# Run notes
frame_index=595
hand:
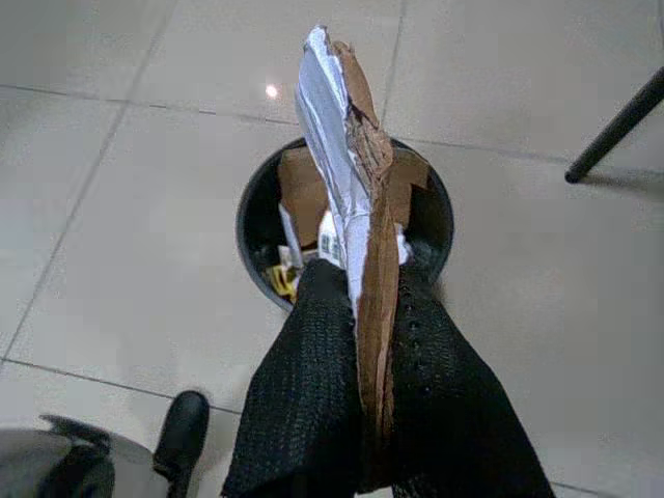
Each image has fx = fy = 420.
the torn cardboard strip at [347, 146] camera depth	86 millimetres
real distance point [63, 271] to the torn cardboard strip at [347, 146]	827 millimetres
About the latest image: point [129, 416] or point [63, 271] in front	point [129, 416]
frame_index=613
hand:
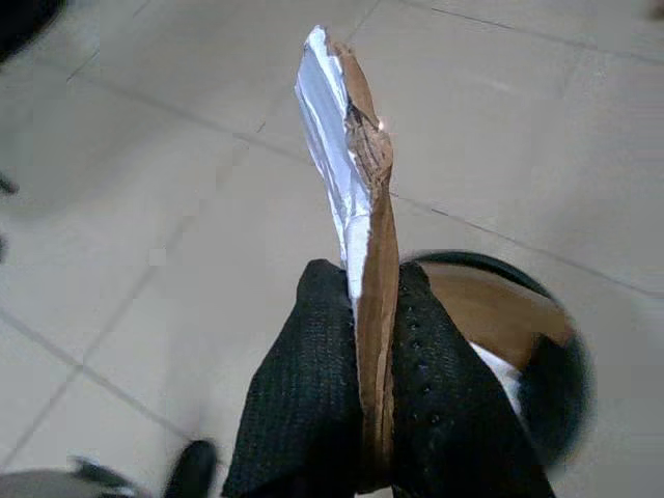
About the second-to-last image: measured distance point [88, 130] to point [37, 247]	262 millimetres
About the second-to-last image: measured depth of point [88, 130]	866 millimetres
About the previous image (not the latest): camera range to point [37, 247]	773 millimetres
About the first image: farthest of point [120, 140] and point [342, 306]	point [120, 140]
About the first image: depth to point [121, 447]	406 millimetres
